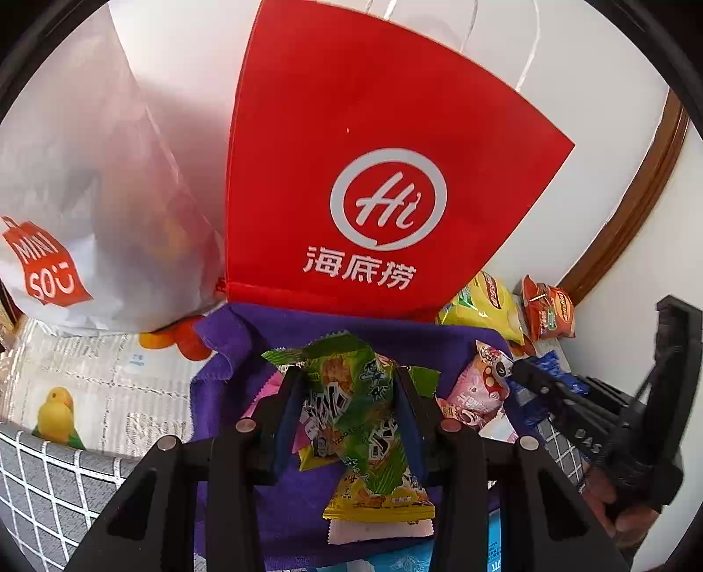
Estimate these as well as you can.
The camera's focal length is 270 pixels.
How far is the point at <263, 219> from me, looking through this camera, in mm? Number only.
Answer: 178
Is the point at <142, 139> out past 60 millimetres from the camera? (yes/no)
Answer: yes
Hey, which is nearer the camera, the point at <574, 366> or the point at <246, 426>?
Answer: point at <246, 426>
Less than 300 millimetres between the lens and the point at <309, 388>? (yes/no)
Answer: yes
What is the direct line distance between the point at <246, 426> and the point at <263, 219>, in mm? Number only.
Answer: 146
So how far away from us is the point at <169, 270> in this picture, in mm? Number only.
Answer: 182
